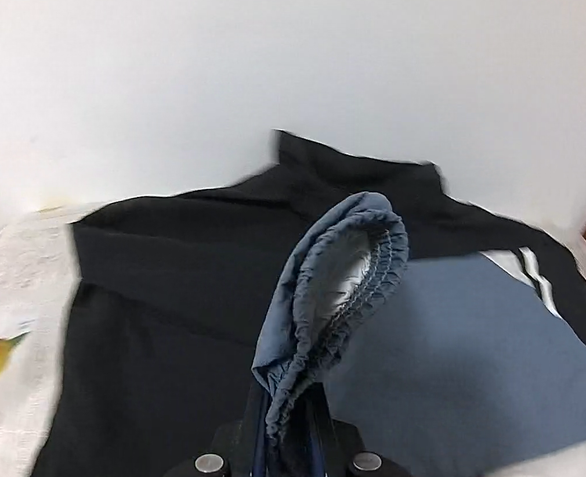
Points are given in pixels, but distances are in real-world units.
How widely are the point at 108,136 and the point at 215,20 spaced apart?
0.16 m

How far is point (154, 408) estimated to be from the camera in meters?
0.18

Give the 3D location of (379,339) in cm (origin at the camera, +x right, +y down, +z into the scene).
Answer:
(6.1, 6.9, 23.8)

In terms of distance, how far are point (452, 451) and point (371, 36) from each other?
350 mm

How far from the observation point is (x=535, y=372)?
0.711 feet

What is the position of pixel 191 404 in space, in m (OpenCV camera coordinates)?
(-0.060, 0.095, 0.186)

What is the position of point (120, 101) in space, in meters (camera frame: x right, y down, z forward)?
(-0.166, -0.142, 0.307)

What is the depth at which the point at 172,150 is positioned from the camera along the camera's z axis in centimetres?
34.6

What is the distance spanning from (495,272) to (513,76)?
228 mm

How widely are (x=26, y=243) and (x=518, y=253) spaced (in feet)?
1.75

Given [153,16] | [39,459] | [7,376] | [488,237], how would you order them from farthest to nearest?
[488,237] > [153,16] > [7,376] > [39,459]

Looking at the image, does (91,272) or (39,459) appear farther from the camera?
(91,272)

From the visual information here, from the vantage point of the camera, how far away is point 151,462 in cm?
15.3

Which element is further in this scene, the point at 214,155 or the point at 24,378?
the point at 214,155

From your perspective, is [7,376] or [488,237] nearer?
[7,376]

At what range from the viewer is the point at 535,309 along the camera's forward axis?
0.27 meters

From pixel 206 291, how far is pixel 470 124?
12.99 inches

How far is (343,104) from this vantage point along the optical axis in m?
0.34

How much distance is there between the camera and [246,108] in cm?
33.4

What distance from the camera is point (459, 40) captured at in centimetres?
30.3

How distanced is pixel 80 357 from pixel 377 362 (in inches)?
7.86

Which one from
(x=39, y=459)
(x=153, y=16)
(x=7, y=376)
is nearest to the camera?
(x=39, y=459)

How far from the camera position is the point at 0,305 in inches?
9.07
